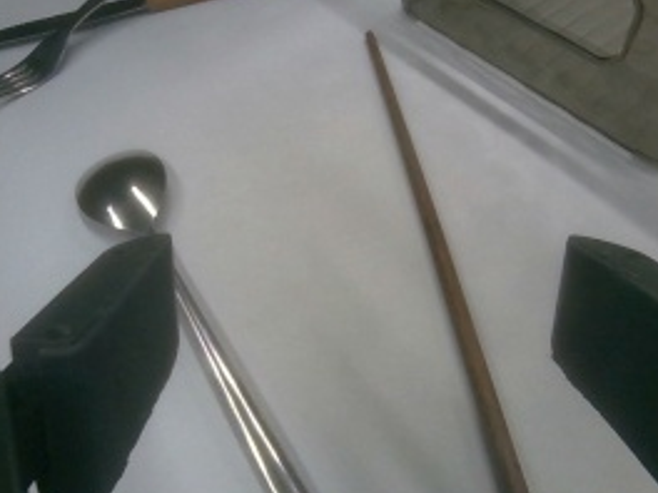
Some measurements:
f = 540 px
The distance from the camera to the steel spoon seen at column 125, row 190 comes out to 21.8 cm.
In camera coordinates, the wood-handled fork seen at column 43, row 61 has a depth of 26.6 cm.
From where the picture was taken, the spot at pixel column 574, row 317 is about 9.5 cm away.
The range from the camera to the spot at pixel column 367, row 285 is 19.1 cm.
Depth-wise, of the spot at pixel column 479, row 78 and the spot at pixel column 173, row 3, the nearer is the spot at pixel column 479, row 78.
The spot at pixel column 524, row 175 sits 21.2 cm from the camera.
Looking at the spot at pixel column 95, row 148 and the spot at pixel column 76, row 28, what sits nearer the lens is the spot at pixel column 95, row 148.
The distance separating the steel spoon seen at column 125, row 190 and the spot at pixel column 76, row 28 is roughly 11.9 cm.
